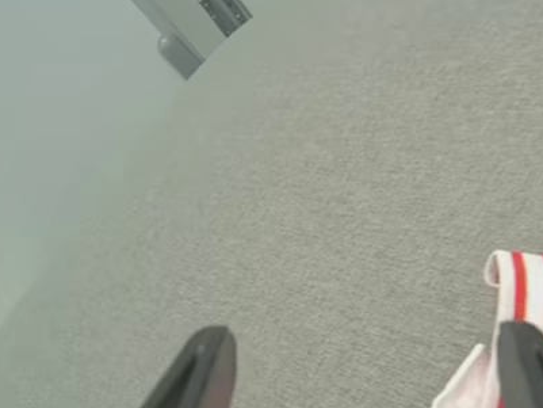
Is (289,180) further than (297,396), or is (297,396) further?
(289,180)

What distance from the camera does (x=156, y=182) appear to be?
51.5 cm

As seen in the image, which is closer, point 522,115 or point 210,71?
point 522,115

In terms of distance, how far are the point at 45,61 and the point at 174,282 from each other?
71.3 centimetres

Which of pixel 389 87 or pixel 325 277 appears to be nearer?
pixel 325 277

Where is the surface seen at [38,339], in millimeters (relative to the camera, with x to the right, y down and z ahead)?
(-164, 97, 484)

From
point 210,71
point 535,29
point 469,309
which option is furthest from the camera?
point 210,71

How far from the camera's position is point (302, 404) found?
0.27 m

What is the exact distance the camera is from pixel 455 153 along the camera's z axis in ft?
1.02

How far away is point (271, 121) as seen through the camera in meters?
0.46

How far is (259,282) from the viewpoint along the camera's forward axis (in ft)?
1.13

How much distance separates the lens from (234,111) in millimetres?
506

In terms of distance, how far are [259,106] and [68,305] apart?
0.19m

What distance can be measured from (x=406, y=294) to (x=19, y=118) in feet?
2.73

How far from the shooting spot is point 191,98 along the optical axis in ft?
1.93

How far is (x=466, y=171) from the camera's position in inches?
11.71

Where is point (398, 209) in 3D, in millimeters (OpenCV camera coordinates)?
(60, 3, 310)

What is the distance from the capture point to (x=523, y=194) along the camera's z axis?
0.27 metres

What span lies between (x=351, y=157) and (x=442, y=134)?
55 millimetres

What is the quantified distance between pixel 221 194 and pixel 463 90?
0.17 meters

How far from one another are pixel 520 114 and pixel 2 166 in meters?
0.81

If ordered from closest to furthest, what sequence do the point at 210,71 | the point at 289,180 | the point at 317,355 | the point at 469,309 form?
the point at 469,309 → the point at 317,355 → the point at 289,180 → the point at 210,71

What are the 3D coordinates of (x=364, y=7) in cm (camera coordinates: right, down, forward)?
(6.7, -13.7, 48.8)
